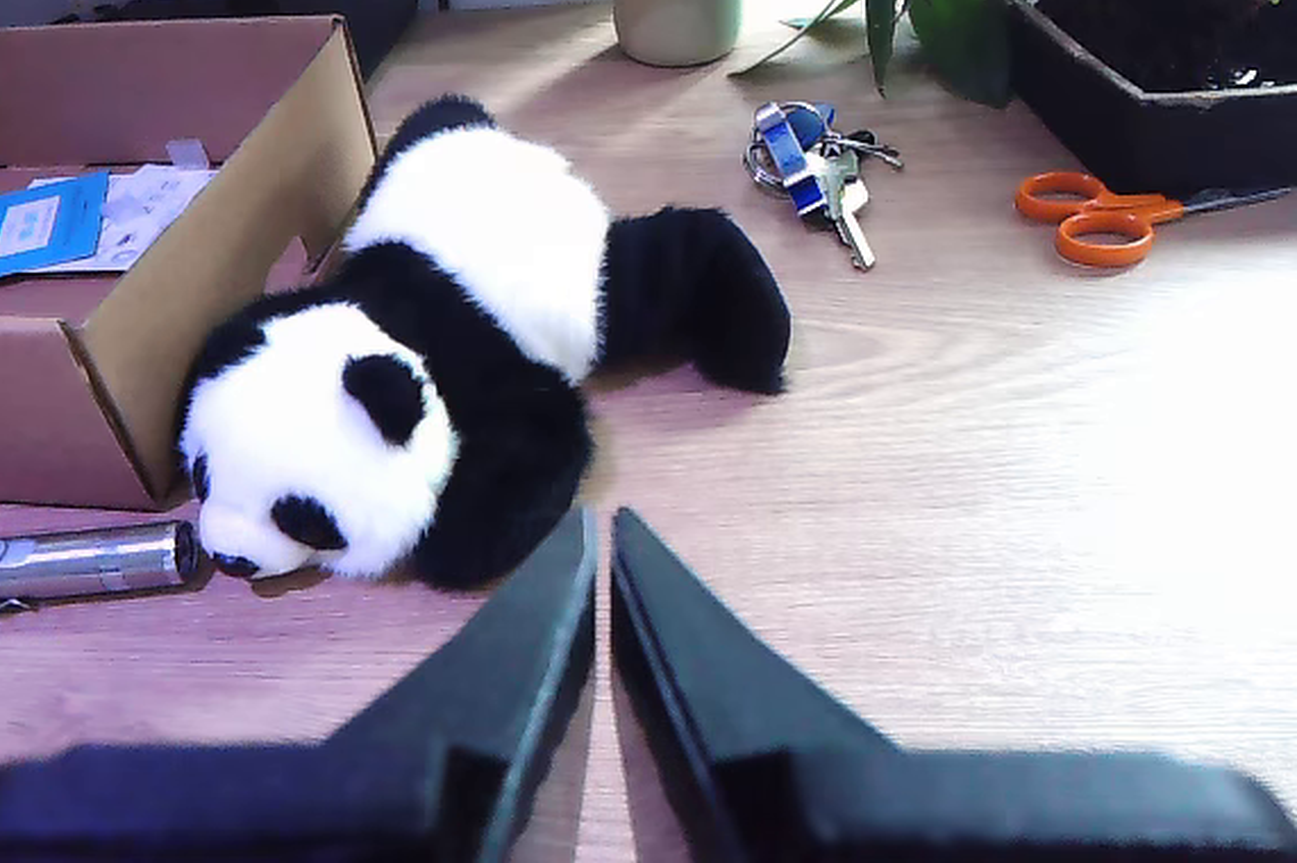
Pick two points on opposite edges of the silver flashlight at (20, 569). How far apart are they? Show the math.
Real span ≈ 1.9 cm
Edge pixels: (17, 536), (24, 606)
Apparent span = √((24 − 17)² + (606 − 536)²) = 70 px
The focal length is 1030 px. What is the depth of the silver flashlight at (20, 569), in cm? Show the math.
Depth = focal length × real span ÷ apparent span = 1030 × 1.9 ÷ 70 = 28.0 cm
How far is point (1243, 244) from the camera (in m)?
0.356
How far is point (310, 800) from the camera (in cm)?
5.4
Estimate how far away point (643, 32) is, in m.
0.511
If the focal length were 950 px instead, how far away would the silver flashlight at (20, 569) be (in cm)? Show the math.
Depth = focal length × real span ÷ apparent span = 950 × 1.9 ÷ 70 = 25.8 cm
